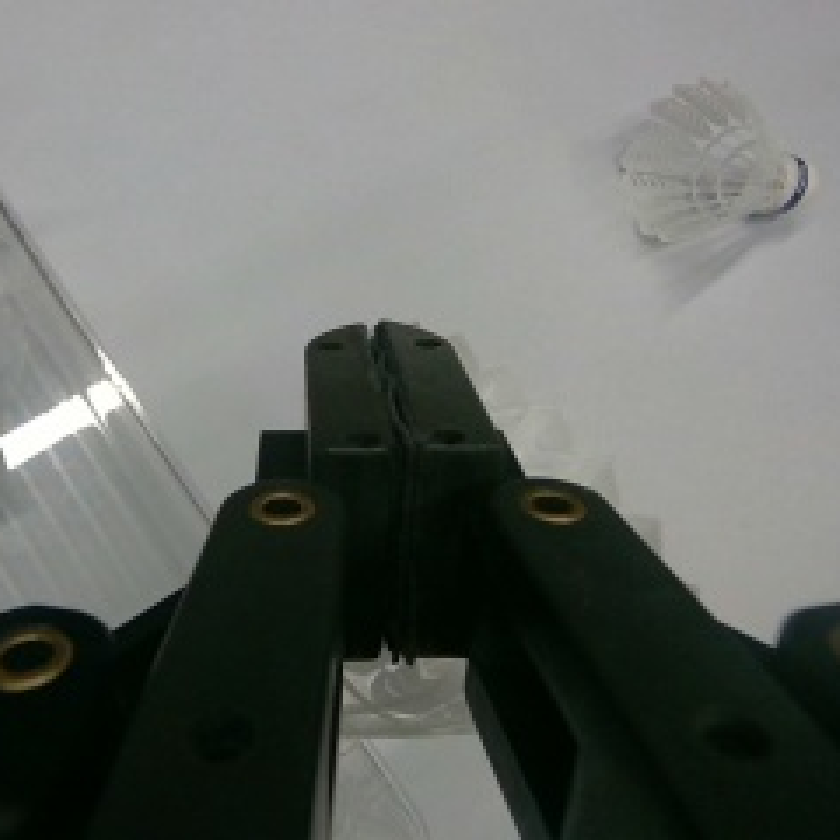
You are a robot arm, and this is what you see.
the white shuttlecock at pixel <712, 173> real width - 60 millimeters
